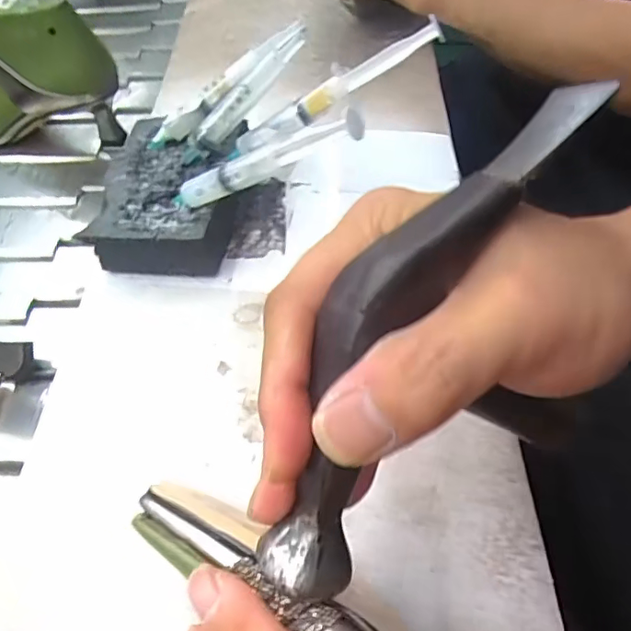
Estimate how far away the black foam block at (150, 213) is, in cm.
36.8
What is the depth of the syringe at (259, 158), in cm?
29.6
